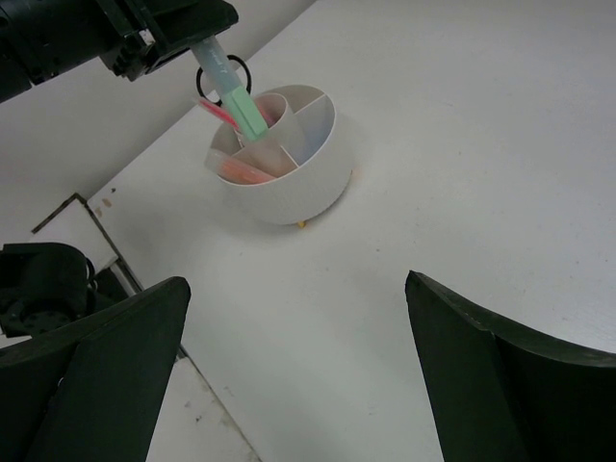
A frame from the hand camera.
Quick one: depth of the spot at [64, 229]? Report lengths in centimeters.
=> The spot at [64, 229] sits about 60.0 centimeters away.
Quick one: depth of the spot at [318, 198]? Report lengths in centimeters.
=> The spot at [318, 198] sits about 40.2 centimeters away.
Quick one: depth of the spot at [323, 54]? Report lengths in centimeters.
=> The spot at [323, 54] sits about 62.0 centimeters away.
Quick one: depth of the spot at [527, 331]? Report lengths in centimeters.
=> The spot at [527, 331] sits about 8.8 centimeters away.
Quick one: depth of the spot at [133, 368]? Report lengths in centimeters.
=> The spot at [133, 368] sits about 10.3 centimeters away.
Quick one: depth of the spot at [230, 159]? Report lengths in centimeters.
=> The spot at [230, 159] sits about 39.1 centimeters away.
